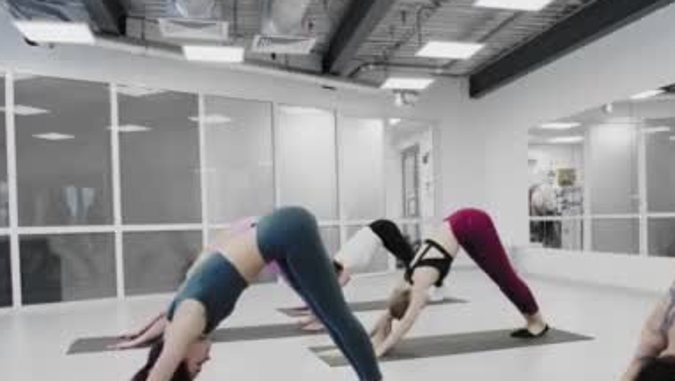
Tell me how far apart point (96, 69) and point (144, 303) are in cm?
307

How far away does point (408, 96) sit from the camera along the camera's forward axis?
35.2 feet

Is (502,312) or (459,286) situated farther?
(459,286)

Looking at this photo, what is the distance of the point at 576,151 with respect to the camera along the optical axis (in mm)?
9309

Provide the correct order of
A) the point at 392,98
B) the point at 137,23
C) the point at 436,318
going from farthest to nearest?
the point at 392,98 → the point at 137,23 → the point at 436,318

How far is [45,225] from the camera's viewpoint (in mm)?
8393

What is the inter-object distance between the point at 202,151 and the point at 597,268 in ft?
19.4

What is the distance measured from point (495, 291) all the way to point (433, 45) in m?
3.29

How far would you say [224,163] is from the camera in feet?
32.6

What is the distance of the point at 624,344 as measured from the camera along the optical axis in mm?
4641

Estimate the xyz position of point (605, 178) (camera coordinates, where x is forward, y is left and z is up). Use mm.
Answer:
(9050, -3927, 192)

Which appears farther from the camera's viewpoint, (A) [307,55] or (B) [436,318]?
(A) [307,55]

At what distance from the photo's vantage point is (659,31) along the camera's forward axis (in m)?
7.29

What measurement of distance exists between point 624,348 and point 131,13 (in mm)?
6993

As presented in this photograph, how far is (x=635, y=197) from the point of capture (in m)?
8.42

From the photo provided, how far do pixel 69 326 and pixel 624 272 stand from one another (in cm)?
658

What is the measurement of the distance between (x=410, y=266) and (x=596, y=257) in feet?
16.2

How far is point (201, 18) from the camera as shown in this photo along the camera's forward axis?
6.73 m

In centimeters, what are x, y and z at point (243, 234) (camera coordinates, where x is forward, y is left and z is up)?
(312, 44, -21)

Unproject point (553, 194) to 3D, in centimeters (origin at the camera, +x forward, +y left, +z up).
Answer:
(1030, -358, -5)

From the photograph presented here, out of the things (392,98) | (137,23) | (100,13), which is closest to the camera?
(100,13)

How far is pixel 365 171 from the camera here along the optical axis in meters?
11.3
